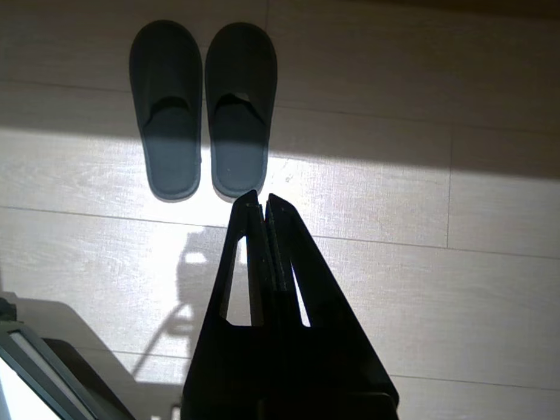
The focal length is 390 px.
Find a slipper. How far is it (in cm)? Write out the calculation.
Pixel: (165, 59)
Edges: (135, 110), (200, 110)
Apparent size = 200 - 135 = 65 px
Actual size: about 9.9 cm
Depth = focal length * actual size / apparent size = 390 * 9.9 / 65 = 59.4 cm
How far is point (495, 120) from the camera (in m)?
0.609
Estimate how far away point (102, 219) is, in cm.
58.6
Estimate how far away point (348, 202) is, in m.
0.596
